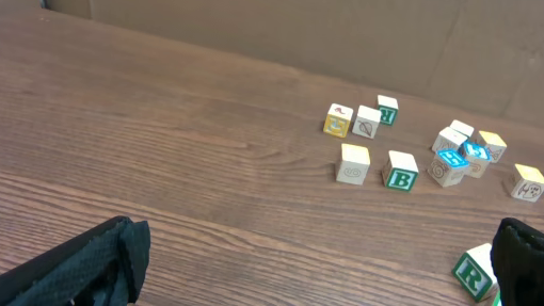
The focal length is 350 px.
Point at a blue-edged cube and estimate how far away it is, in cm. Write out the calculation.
Pixel: (449, 165)
Edges: (436, 180), (460, 154)
Apparent size = √((460 - 436)² + (180 - 154)²) = 35 px
True size ≈ 4.2 cm
Depth = focal length × true size / apparent size = 350 × 4.2 / 35 = 42.0 cm
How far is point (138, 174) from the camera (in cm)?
33.2
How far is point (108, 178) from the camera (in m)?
0.32
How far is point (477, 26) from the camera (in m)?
0.57
